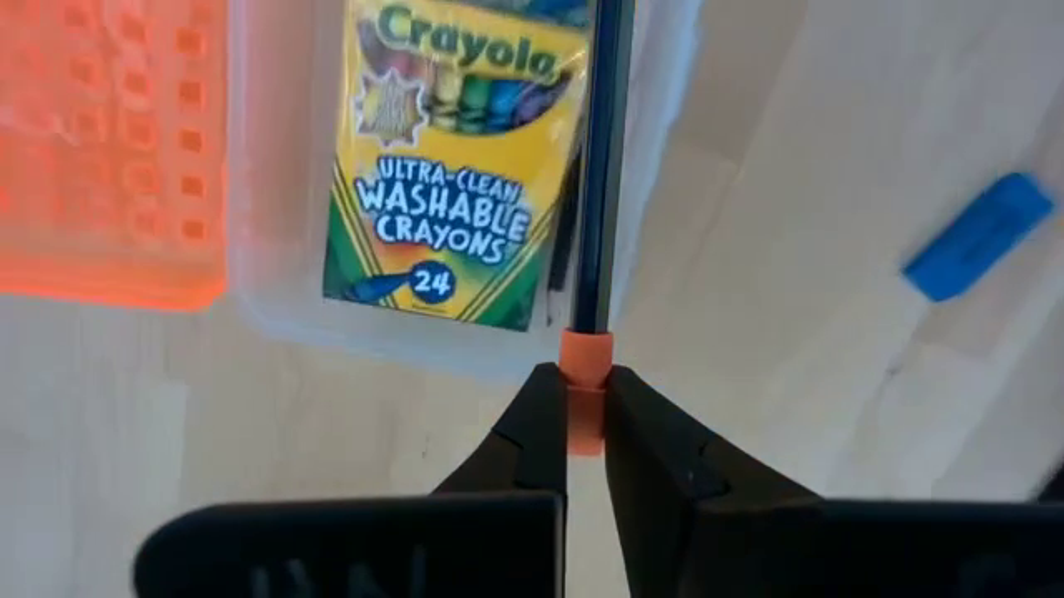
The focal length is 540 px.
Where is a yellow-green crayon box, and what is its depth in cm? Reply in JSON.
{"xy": [463, 73], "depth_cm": 15.3}
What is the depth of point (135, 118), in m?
0.191
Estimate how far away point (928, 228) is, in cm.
20.3
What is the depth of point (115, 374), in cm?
23.4
